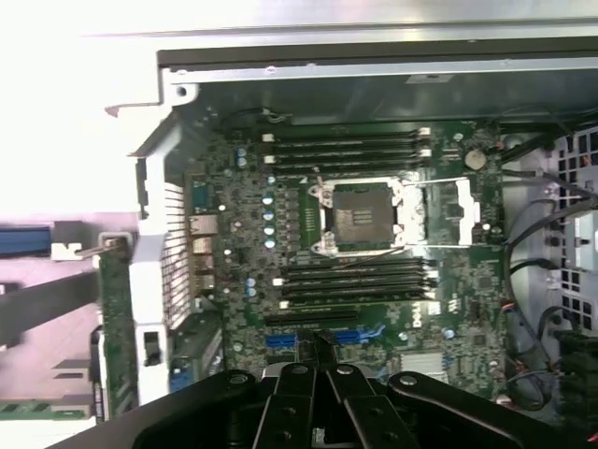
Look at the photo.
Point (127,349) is 4.3 cm above the table.
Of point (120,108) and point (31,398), point (31,398) is lower.
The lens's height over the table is 37.3 cm.
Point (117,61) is 16.8 cm above the table.
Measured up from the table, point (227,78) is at 16.5 cm.
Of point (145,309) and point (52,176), point (145,309) is higher.
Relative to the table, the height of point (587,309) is 3.3 cm.
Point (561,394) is 4.8 cm above the table.
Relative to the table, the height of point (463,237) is 5.8 cm.
